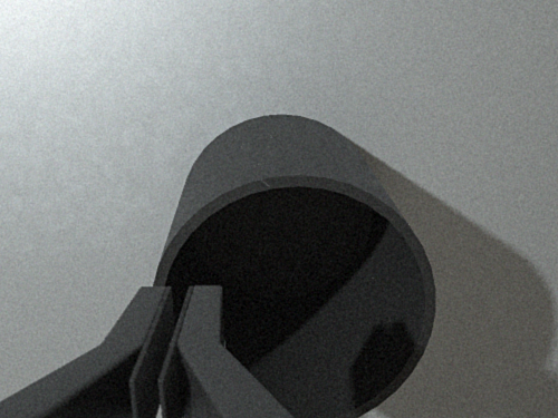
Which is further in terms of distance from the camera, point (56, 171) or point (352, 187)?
point (56, 171)

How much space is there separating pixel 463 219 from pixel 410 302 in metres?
0.081

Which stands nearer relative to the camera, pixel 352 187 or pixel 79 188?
pixel 352 187

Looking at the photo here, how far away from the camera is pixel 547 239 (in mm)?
270

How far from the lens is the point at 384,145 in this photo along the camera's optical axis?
0.835ft

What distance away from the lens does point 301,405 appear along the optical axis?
0.658 ft

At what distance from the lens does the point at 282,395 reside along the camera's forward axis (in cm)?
20.5

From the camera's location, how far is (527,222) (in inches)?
10.53

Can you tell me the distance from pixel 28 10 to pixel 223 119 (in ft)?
0.258

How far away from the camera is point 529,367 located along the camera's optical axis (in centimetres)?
28.9

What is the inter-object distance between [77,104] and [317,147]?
98 millimetres

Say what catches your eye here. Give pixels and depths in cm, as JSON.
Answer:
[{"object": "mug", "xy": [302, 268], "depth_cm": 26.5}]

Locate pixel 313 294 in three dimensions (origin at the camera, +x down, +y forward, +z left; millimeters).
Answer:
(34, 266, -14)

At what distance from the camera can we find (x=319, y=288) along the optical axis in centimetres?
26.8

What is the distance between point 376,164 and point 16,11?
0.469ft

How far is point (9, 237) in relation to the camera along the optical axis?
0.260 metres

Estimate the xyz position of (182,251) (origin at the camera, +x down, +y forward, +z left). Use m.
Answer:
(0.015, 0.231, 0.034)
